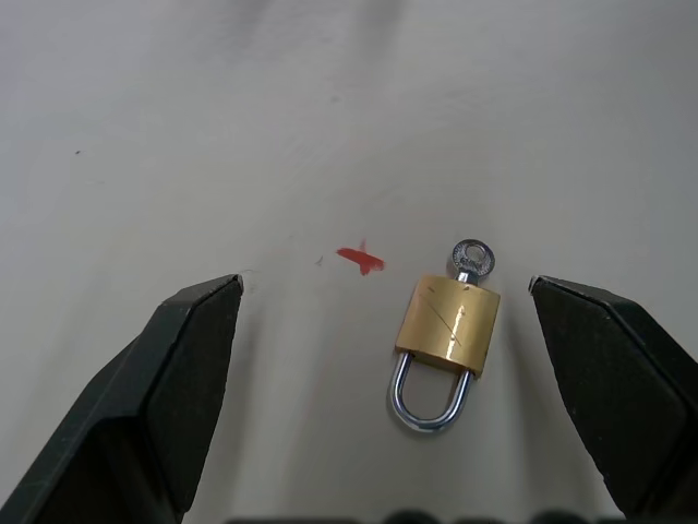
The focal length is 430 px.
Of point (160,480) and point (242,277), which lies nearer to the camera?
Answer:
point (160,480)
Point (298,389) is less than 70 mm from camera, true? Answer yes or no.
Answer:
no
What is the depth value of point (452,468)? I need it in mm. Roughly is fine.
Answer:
97
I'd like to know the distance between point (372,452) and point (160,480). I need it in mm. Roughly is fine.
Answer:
52
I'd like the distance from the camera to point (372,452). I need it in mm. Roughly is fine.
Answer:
101
